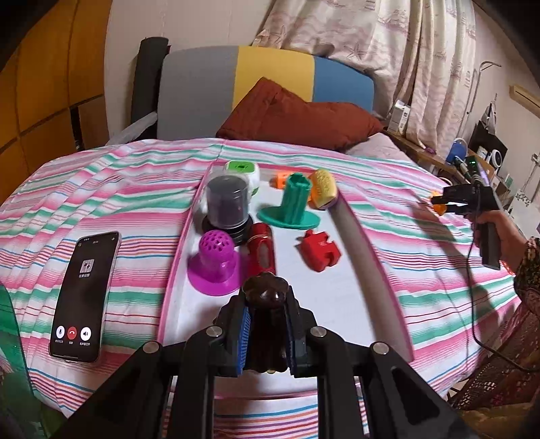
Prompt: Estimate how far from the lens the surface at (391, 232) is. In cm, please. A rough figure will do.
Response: 28 cm

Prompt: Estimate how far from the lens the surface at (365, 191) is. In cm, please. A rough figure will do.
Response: 37 cm

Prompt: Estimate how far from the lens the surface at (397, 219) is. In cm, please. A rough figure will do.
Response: 32 cm

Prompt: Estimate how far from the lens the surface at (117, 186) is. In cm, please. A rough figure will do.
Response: 28 cm

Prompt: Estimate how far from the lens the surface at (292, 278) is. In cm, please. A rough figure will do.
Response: 20 cm

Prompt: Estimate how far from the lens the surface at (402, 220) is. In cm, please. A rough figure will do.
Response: 32 cm

